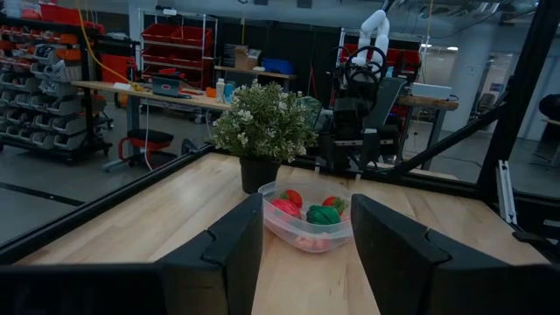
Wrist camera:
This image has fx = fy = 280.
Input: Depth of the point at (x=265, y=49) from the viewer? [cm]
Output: 458.0 centimetres
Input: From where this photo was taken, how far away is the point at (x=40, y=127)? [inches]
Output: 103.0 inches
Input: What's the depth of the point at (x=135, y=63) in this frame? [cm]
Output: 272.4 centimetres
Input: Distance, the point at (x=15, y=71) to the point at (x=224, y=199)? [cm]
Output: 327.0 centimetres
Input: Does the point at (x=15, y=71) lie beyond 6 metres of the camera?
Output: nope
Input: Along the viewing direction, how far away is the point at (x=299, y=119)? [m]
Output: 0.531 metres
